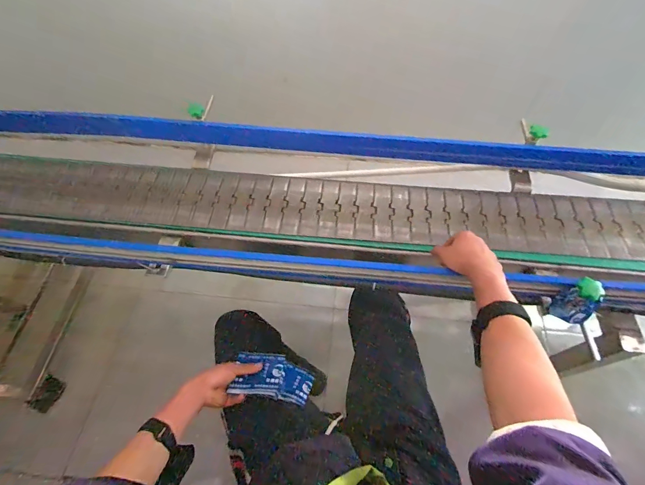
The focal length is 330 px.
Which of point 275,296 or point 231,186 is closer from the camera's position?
point 231,186

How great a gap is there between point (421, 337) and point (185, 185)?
114.3 centimetres

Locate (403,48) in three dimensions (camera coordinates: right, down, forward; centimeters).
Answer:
(20.0, -47.8, 81.6)

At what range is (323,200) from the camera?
0.737 metres

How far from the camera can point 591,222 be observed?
0.702 m

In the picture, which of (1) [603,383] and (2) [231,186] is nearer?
(2) [231,186]

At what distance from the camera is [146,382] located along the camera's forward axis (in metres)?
1.391

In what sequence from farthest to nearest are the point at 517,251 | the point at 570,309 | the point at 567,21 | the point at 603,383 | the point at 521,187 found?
the point at 603,383
the point at 567,21
the point at 521,187
the point at 517,251
the point at 570,309

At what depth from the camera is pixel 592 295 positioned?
1.734 feet

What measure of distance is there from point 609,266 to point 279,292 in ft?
3.613

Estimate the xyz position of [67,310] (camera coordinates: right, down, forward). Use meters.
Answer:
(-0.983, 0.263, 1.272)

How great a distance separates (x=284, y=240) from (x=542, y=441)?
509mm

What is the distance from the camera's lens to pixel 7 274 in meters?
1.418

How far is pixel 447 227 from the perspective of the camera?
690mm

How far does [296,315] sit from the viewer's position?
139.3cm

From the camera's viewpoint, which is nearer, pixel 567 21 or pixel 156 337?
pixel 567 21

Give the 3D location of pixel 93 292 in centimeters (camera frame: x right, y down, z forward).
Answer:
(-90.8, 19.7, 131.0)

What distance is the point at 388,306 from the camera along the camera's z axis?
755 mm

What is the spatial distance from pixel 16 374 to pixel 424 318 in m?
1.569

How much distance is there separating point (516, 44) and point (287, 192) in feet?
3.782

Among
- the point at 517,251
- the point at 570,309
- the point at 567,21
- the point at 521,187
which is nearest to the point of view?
the point at 570,309

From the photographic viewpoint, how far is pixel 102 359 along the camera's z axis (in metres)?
1.332

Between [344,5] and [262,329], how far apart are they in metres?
0.825
